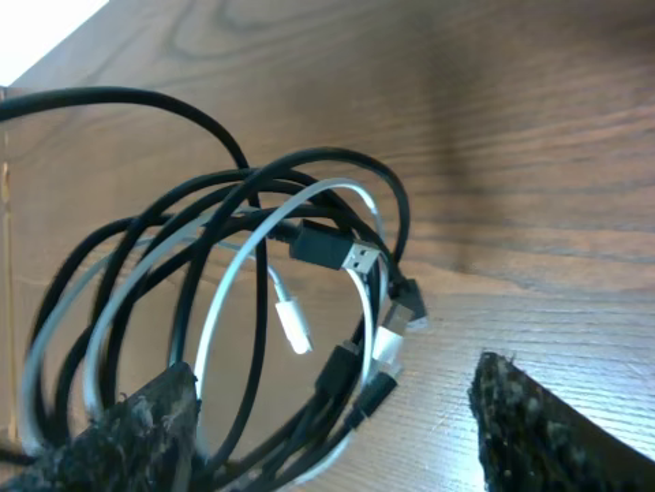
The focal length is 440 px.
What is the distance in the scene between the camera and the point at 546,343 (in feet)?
0.781

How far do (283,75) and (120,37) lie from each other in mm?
281

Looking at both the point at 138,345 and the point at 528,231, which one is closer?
the point at 528,231

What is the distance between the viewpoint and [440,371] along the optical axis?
276 millimetres

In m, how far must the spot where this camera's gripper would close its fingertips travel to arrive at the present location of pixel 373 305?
0.092

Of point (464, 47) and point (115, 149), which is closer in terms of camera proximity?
point (464, 47)

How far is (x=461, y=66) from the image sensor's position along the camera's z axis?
0.264 meters

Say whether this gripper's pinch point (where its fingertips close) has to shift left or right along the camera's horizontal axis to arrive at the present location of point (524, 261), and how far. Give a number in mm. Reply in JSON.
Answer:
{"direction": "right", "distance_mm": 110}

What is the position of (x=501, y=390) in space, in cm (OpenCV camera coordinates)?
(3.4, 2.8, 8.6)

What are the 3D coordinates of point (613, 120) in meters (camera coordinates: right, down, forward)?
(0.141, -0.061, 0.217)

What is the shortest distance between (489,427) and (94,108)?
61.1cm

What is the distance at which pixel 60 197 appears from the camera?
629 millimetres

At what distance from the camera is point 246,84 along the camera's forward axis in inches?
14.97

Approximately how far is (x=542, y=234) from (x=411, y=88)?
0.122 meters

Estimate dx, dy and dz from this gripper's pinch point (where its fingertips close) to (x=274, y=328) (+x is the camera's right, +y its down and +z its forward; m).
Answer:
(-0.042, 0.033, 0.270)

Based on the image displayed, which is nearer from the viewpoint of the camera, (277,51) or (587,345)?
(587,345)

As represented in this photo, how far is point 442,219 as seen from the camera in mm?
273

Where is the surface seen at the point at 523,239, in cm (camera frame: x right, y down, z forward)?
(10.8, -0.3, 24.4)

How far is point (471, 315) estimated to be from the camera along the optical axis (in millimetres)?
263

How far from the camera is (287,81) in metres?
0.351

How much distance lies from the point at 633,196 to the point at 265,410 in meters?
0.304

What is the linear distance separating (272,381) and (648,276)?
27.2 cm

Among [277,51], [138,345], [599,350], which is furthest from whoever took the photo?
[138,345]

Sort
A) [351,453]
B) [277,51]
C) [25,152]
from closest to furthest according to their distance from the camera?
[351,453] < [277,51] < [25,152]

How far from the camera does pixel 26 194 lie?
71.5cm

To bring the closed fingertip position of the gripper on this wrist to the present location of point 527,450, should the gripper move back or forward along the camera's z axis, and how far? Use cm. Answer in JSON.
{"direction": "back", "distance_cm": 1.9}

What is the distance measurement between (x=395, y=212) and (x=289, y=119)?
4.81 inches
